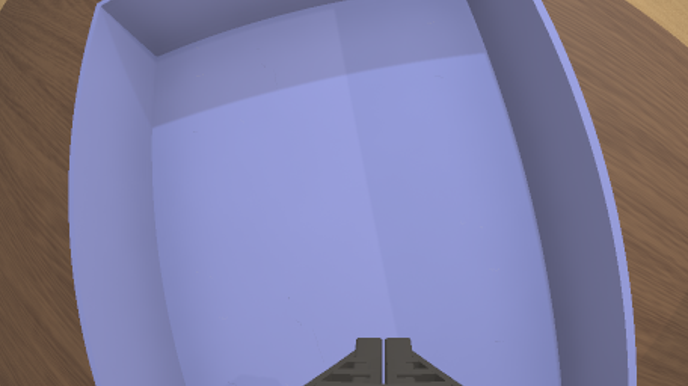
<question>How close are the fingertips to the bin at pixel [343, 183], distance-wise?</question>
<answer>8 centimeters.</answer>
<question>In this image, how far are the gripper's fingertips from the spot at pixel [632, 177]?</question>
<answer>17 centimeters.</answer>
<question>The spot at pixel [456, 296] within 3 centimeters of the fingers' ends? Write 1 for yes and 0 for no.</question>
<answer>0</answer>
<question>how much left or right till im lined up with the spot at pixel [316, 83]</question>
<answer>Left: 4 centimeters.</answer>
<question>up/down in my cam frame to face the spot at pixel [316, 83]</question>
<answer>Up.</answer>
